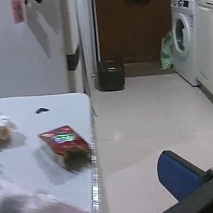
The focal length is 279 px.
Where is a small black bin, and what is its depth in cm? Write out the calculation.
Position in the image: (109, 74)
Opposite edges: (98, 76), (125, 76)
Span in pixels = 125 - 98 = 27 px
Physical span ≈ 25.7 cm
Depth = focal length * physical span / span in pixels = 279 * 25.7 / 27 = 265.6 cm
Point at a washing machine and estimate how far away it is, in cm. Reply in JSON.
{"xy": [184, 36], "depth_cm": 247.7}
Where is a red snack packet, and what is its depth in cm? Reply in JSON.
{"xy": [67, 144], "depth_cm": 39.8}
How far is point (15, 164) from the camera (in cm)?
41.2
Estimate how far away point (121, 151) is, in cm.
169.7
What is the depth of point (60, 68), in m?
1.18
